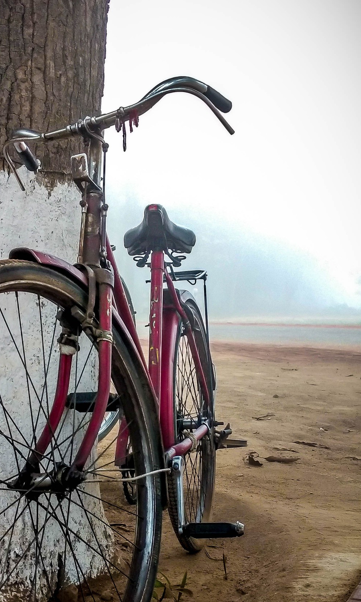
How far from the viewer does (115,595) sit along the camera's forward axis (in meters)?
2.04

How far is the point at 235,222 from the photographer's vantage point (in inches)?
545

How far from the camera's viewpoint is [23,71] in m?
1.96

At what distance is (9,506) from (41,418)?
0.59 meters

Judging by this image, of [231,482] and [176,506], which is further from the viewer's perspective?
[231,482]

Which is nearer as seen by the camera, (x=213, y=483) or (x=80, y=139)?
(x=80, y=139)

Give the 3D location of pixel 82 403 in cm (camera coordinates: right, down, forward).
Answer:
(-26, 27, 169)

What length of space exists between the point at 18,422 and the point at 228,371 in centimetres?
627

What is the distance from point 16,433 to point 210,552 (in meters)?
1.05

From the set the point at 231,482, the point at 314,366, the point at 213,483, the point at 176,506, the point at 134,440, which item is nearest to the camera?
the point at 134,440

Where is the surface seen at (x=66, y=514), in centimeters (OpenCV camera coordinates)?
(-33, 63, 189)

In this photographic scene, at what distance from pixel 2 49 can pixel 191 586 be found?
71.1 inches

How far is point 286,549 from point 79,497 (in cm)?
111

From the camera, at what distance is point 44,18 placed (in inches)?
79.3

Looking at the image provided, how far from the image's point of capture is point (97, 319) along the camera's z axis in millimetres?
1585

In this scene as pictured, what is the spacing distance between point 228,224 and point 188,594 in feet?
39.4

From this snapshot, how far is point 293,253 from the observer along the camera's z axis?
1382 cm

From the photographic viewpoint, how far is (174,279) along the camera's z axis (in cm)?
271

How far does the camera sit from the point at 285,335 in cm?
1267

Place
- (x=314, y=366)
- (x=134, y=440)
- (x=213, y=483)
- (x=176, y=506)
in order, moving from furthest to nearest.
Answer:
(x=314, y=366) → (x=213, y=483) → (x=176, y=506) → (x=134, y=440)

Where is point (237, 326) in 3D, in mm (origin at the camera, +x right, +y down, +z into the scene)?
(1160, 524, 13518)

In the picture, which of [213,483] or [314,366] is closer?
[213,483]

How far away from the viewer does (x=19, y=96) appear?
1.95 metres
